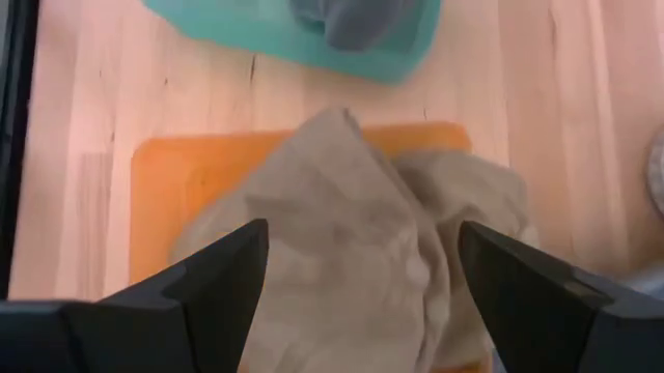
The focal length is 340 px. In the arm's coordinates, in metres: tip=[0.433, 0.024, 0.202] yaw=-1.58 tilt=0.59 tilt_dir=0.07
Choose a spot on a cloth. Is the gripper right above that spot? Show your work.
Cloth: at (367, 310)
Spot straight below the gripper: (356, 251)
Offset right in the image ≈ 0.005 m
Offset up in the image ≈ -0.029 m
Image right, in the arm's axes = (cos(yaw), sin(yaw)) = (cos(-1.58), sin(-1.58)) = (-0.009, -1.000)
Image up, in the arm's axes = (-sin(yaw), cos(yaw)) = (1.000, -0.009)
Move = offset right × image right + offset up × image up = 0.005 × (-0.009, -1.000) + (-0.029) × (1.000, -0.009) = (-0.029, -0.005) m
Goal = tip + move = (0.433, 0.024) + (-0.029, -0.005) = (0.404, 0.019) m
Length of the move = √((-0.029)² + (-0.005)²) = 0.029 m
Lined up (within 0.02 m)? 0.029 ≥ 0.02, so no
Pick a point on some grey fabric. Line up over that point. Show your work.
Grey fabric: at (358, 20)
Spot straight below the gripper: (356, 251)
Offset right in the image ≈ 0.004 m
Offset up in the image ≈ 0.159 m
Image right, in the arm's axes = (cos(yaw), sin(yaw)) = (cos(-1.58), sin(-1.58)) = (-0.009, -1.000)
Image up, in the arm's axes = (-sin(yaw), cos(yaw)) = (1.000, -0.009)
Move = offset right × image right + offset up × image up = 0.004 × (-0.009, -1.000) + 0.159 × (1.000, -0.009) = (0.159, -0.005) m
Goal = tip + move = (0.433, 0.024) + (0.159, -0.005) = (0.592, 0.019) m
Length of the move = √(0.159² + (-0.005)²) = 0.159 m
Lined up before moving (within 0.02 m)? 0.159 ≥ 0.02, so no
